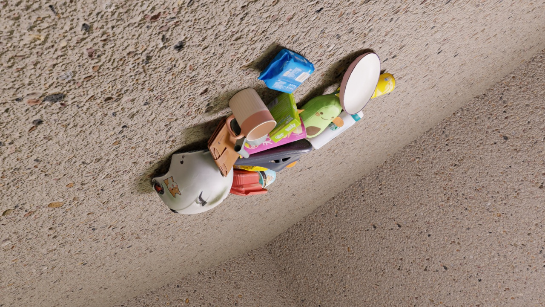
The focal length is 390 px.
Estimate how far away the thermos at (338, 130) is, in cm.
149.5
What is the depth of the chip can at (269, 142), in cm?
117.0
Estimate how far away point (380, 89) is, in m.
1.265
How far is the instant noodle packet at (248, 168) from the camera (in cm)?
135.2
